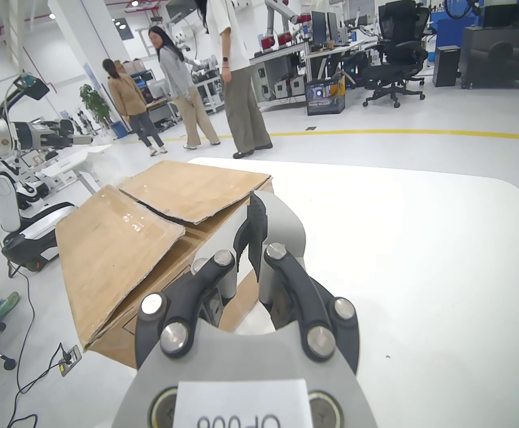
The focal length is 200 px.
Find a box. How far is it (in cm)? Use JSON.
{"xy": [134, 236], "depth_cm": 21.4}
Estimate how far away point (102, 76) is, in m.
4.044
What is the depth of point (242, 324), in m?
0.277
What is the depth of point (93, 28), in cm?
363.5
